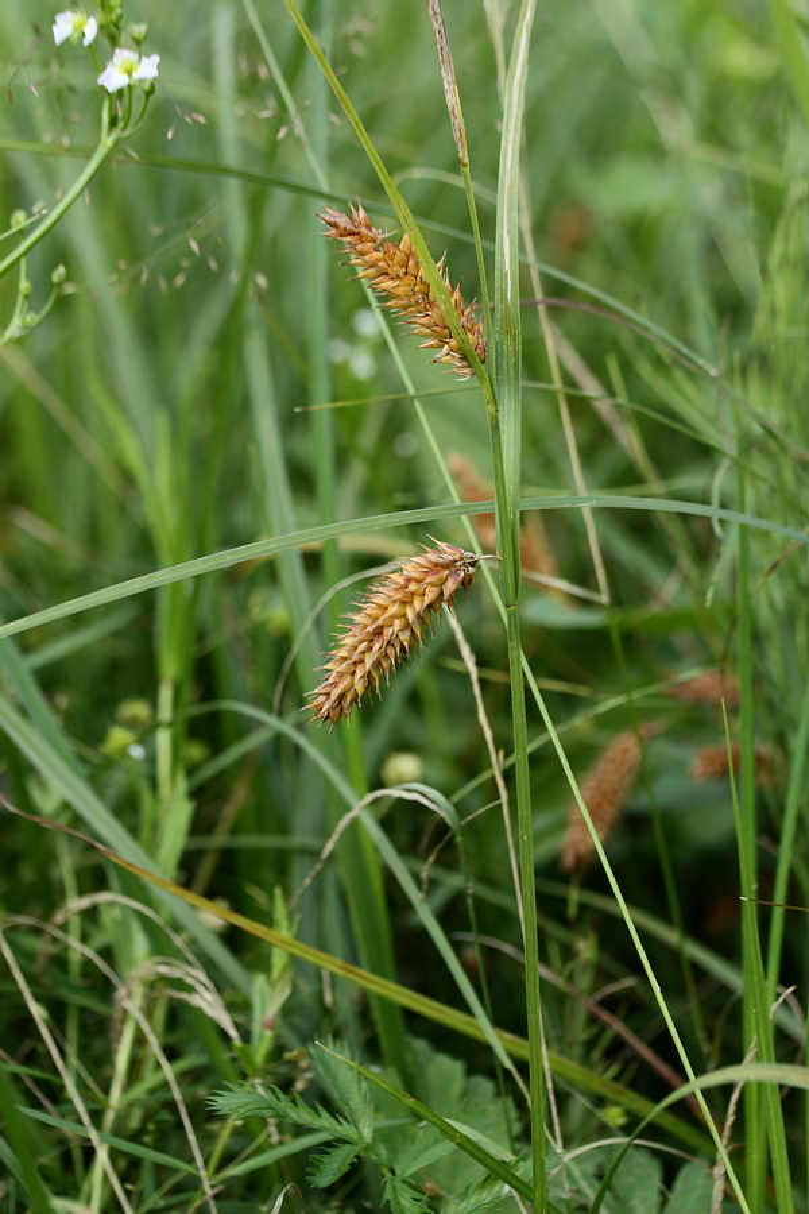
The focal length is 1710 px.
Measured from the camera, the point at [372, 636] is 32.6 cm away.
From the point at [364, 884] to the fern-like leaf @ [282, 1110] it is 11.4 cm.
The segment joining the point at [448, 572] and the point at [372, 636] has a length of 1.9 cm.
